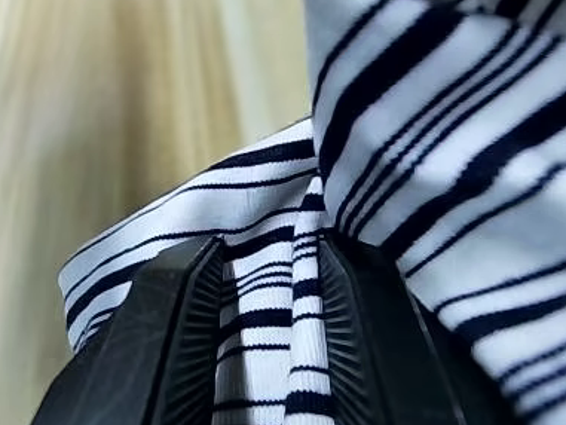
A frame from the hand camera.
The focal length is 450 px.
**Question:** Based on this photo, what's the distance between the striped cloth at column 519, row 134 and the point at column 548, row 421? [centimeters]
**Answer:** 3.8 centimetres

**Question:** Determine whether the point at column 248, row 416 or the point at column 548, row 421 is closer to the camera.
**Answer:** The point at column 548, row 421

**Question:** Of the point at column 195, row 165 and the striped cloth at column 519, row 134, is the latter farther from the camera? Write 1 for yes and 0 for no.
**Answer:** 0

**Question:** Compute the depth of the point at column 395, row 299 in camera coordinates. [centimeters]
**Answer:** 6.9 centimetres

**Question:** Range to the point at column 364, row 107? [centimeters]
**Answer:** 7.2 centimetres

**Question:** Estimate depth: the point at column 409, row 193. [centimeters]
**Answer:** 7.2 centimetres

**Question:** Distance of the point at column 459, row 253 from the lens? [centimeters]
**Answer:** 6.6 centimetres

